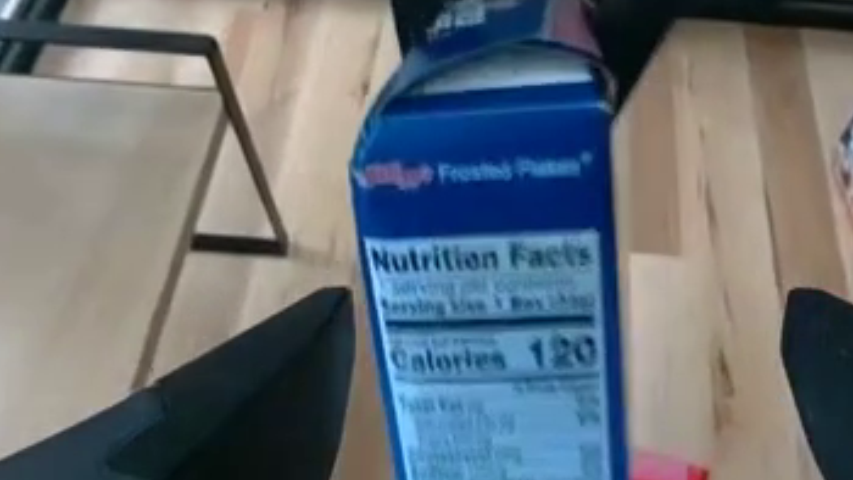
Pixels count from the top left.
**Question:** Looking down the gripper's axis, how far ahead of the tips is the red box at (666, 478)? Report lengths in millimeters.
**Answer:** Estimated 140 millimetres.

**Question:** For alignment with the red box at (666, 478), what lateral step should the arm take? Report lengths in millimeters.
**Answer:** Estimate: 48 millimetres to the right.

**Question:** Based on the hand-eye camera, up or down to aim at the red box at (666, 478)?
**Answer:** Down, in the camera frame.

